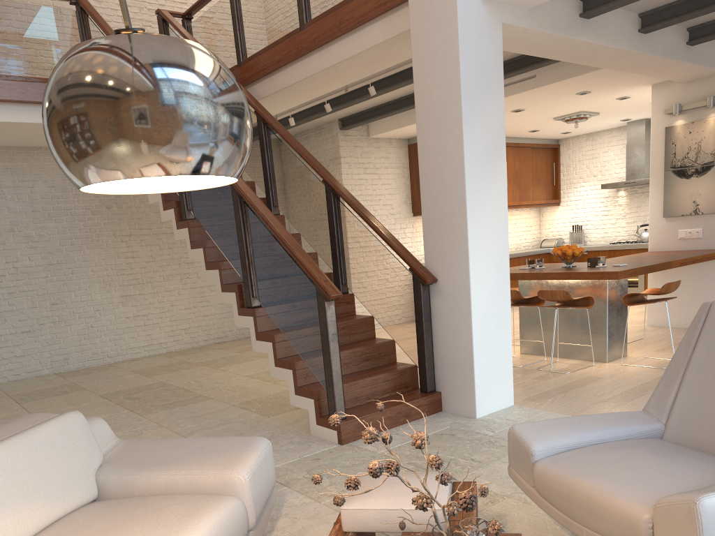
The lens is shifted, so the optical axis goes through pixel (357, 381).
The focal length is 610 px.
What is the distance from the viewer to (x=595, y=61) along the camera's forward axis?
5.45 meters

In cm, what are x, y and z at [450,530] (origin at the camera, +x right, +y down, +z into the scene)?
(24, 38, 155)

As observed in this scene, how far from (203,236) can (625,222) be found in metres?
7.82

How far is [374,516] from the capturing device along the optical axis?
2270 millimetres

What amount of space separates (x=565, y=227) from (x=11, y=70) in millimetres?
8948

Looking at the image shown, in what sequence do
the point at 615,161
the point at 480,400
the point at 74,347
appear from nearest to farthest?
the point at 480,400, the point at 74,347, the point at 615,161

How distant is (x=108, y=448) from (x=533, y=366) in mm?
4348

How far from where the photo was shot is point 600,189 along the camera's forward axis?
10582 millimetres

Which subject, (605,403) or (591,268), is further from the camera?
(591,268)

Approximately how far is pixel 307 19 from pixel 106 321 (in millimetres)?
4877

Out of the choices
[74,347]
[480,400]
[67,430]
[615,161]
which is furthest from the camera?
[615,161]

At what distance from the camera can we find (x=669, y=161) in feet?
23.0

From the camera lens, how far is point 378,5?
4.66 m

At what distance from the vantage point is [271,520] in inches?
124

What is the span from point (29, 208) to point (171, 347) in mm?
2559

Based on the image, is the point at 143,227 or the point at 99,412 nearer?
the point at 99,412

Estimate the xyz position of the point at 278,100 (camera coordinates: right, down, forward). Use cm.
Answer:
(-83, -293, 635)

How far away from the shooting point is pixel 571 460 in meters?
2.48

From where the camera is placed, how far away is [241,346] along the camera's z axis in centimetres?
896

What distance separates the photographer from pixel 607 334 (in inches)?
230

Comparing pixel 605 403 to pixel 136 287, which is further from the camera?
pixel 136 287

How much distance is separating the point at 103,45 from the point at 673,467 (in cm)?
227

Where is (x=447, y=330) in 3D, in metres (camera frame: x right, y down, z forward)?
(0.68, -0.38, 4.59)
